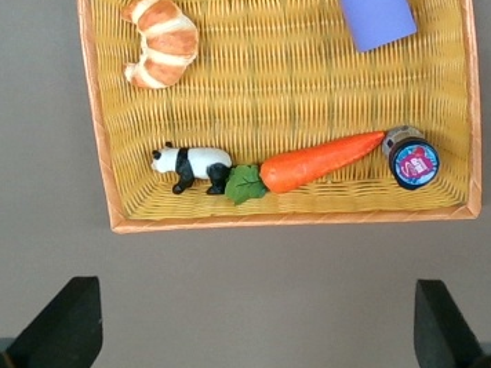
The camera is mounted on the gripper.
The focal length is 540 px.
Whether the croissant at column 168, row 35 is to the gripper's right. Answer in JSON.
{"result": false}
